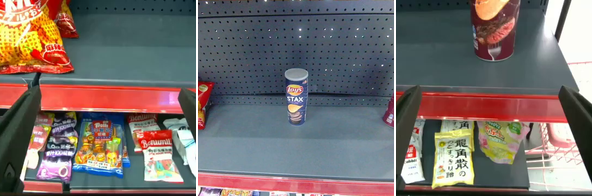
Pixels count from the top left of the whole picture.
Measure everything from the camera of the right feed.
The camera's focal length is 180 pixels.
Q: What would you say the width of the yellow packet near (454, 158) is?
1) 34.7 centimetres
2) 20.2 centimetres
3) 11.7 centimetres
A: 3
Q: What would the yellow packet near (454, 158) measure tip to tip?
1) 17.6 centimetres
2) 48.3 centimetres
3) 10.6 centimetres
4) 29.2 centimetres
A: 1
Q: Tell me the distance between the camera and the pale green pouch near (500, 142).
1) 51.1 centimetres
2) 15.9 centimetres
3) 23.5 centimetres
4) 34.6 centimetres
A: 1
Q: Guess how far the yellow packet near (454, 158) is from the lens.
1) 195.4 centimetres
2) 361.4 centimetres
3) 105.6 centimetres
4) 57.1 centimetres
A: 4
